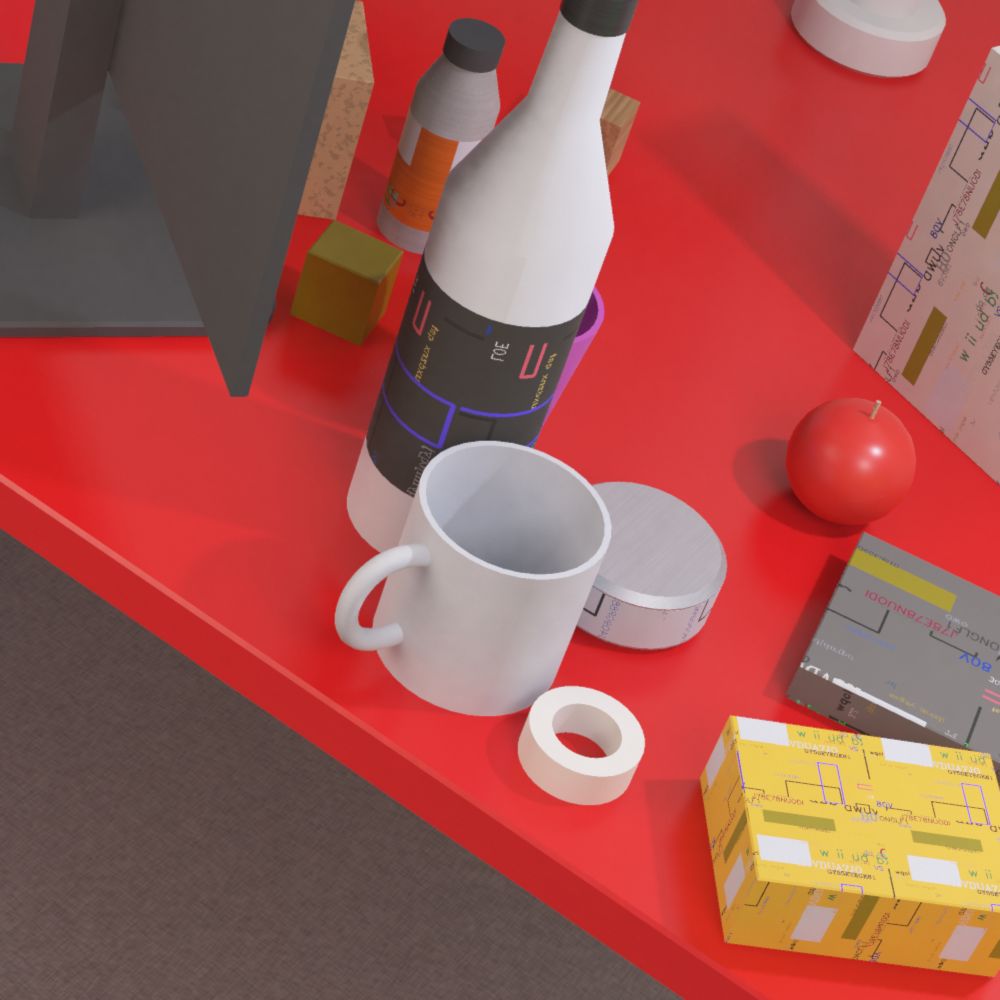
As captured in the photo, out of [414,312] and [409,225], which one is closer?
[414,312]

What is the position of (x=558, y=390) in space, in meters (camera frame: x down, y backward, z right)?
(-0.053, -1.274, 0.028)

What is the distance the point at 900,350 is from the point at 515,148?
0.393 meters

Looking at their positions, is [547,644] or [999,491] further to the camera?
[999,491]

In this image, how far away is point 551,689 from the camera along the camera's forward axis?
1193 millimetres

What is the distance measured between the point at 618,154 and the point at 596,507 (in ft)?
1.343

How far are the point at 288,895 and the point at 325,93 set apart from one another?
1.169 meters

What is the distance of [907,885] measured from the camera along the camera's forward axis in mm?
1101

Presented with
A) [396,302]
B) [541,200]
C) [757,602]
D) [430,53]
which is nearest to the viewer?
[541,200]

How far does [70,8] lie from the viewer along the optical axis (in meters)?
1.247

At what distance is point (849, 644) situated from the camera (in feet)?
4.055

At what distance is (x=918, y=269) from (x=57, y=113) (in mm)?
458

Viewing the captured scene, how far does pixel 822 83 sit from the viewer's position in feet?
5.449

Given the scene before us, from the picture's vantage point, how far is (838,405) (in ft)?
4.316

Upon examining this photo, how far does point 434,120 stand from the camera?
135.9 cm

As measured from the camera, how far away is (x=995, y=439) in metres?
1.391

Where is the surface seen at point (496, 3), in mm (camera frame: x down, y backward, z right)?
(-307, -1626, -2)
